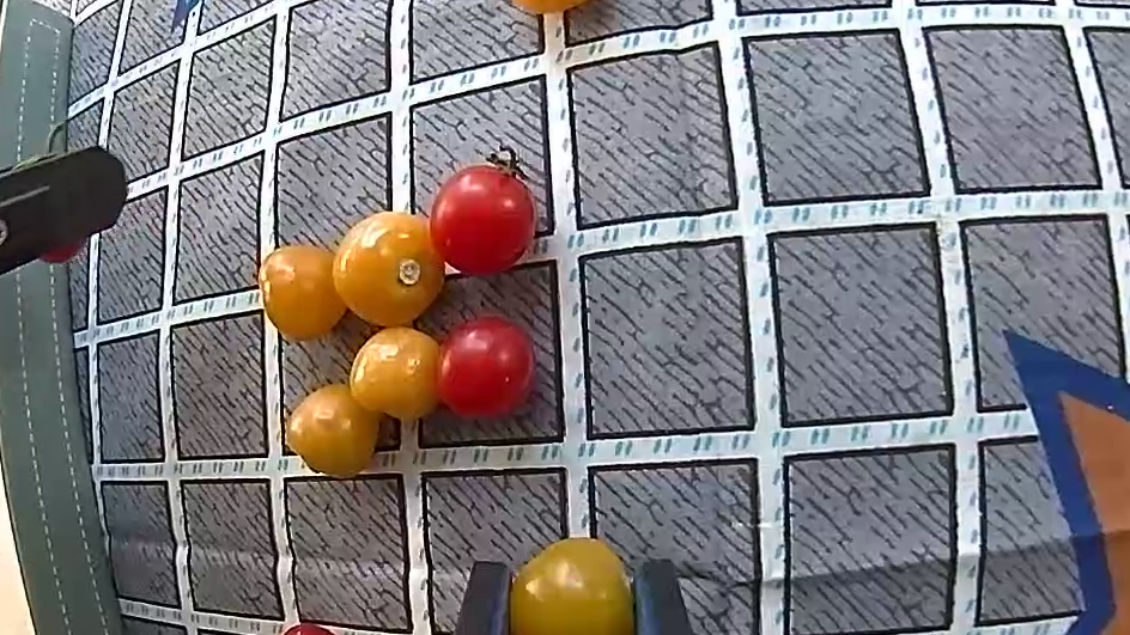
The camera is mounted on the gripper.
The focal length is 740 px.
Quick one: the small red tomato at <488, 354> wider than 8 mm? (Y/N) Y
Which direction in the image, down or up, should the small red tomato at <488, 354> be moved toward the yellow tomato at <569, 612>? down
